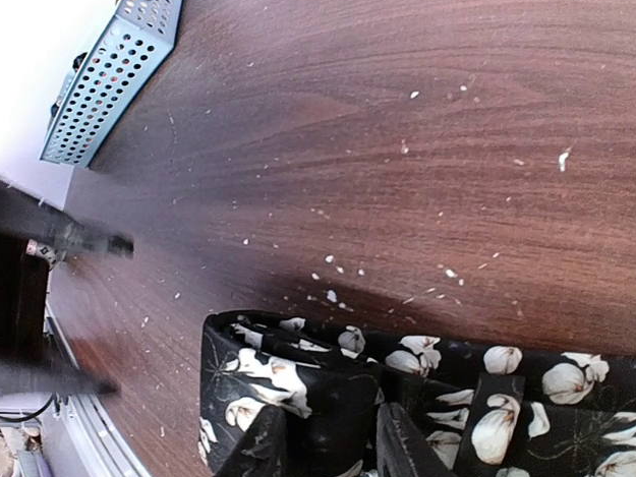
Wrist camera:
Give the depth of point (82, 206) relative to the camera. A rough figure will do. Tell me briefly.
Roughly 42 cm from the viewpoint.

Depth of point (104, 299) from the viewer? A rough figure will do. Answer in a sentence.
Its depth is about 30 cm.

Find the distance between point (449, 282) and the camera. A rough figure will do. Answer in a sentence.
I'd say 11 cm.

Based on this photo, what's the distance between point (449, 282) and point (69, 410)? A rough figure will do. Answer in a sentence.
My estimate is 51 cm.

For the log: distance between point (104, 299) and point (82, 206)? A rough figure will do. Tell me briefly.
Just about 20 cm.

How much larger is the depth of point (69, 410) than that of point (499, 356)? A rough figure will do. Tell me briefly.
By about 26 cm.

